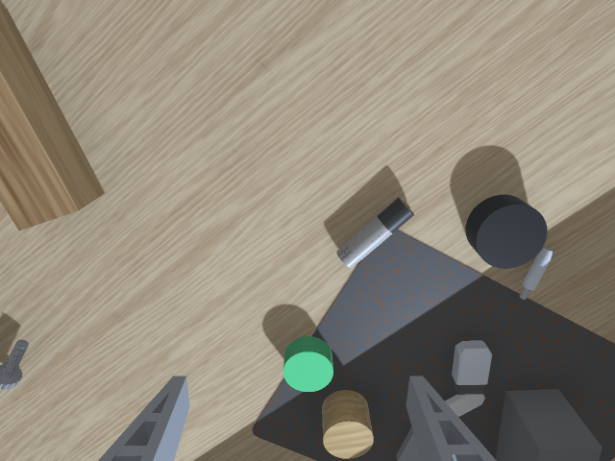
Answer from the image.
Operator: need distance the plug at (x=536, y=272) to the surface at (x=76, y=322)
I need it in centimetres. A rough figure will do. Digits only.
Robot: 39
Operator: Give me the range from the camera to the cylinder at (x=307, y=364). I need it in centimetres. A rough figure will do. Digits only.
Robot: 37
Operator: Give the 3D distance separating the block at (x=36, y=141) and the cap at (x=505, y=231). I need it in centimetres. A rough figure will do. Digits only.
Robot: 33
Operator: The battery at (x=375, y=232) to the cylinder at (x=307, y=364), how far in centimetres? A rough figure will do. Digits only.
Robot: 13
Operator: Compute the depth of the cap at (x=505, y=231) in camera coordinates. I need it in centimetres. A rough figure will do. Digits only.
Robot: 32
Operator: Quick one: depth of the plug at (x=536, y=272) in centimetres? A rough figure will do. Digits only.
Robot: 35
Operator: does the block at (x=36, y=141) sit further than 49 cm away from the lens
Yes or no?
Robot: no
